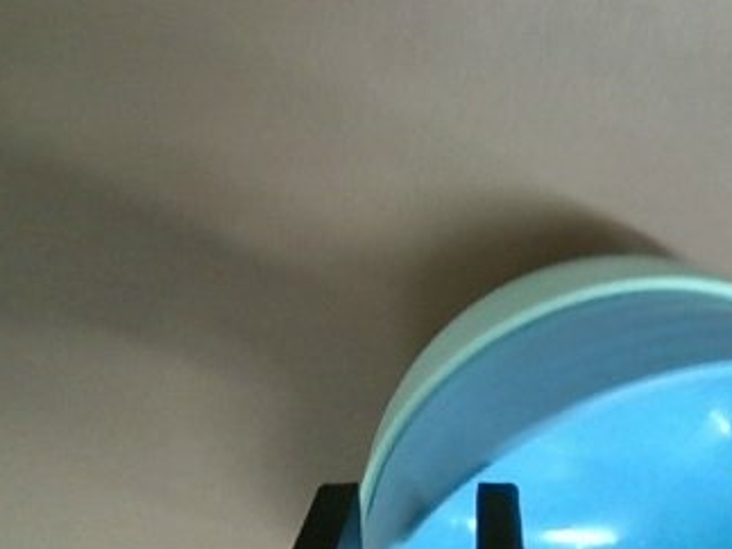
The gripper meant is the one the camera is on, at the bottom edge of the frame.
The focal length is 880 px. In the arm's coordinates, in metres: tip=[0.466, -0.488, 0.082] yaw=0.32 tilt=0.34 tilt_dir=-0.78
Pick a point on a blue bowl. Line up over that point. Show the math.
Blue bowl: pixel (696, 443)
Spot straight below the gripper: (415, 511)
Offset right in the image ≈ 0.084 m
Offset up in the image ≈ -0.039 m, after correcting for the viewing angle (in raw pixels, the point is above the landing spot)
Image right, in the arm's axes = (cos(yaw), sin(yaw)) = (cos(0.32), sin(0.32)) = (0.949, 0.315)
Image up, in the arm's axes = (-sin(yaw), cos(yaw)) = (-0.315, 0.949)
Move = offset right × image right + offset up × image up = 0.084 × (0.949, 0.315) + (-0.039) × (-0.315, 0.949) = (0.092, -0.011) m
Goal = tip + move = (0.466, -0.488) + (0.092, -0.011) = (0.558, -0.499) m
Length of the move = √(0.092² + (-0.011)²) = 0.093 m
Lined up before moving (within 0.02 m)? 0.093 ≥ 0.02, so no
